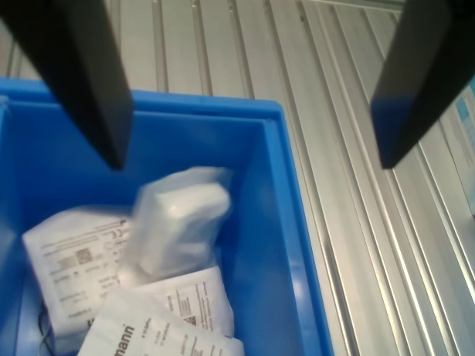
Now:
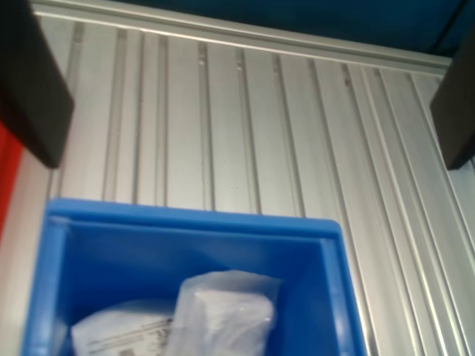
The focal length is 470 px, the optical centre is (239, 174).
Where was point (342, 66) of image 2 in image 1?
[297, 2]
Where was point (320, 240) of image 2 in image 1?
[262, 121]
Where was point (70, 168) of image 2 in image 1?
hidden
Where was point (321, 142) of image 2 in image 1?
[278, 72]
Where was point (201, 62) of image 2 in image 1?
[155, 1]
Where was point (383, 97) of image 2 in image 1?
[338, 31]
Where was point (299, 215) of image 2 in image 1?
hidden
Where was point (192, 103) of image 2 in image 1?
[146, 37]
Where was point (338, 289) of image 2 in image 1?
[281, 161]
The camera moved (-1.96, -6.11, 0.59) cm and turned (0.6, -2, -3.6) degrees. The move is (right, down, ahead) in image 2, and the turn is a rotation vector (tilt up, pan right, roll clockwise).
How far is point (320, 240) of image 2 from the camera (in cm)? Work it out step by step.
In image 1: (262, 121)
Lens distortion: small
With the camera's turn undone = (262, 121) rotated by (-0.6, 2, 3.6) degrees = (282, 128)
Parallax in y = 128 − 240 = -112 px
Pixels from centre = 128 − 174 = -46 px
Depth = (focal length × move down − pixels from centre × move ahead) / parallax = (470 × (-6.11) − (-46) × 0.59) / (-112) = (-2871.7 − (-27.14)) / (-112) = -2844.56 / (-112) = 25.4 cm
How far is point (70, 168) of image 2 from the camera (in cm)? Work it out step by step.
In image 1: hidden, so can't triangulate
Depth ≈ 37.4 cm
